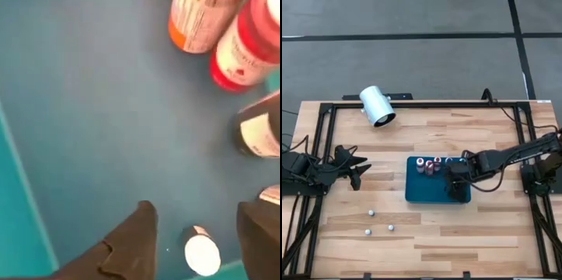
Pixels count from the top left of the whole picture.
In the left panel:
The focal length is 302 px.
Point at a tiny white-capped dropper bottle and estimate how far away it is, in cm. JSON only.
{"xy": [201, 250], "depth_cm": 15.7}
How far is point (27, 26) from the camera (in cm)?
18.6
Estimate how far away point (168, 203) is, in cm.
19.4
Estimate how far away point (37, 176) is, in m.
0.187
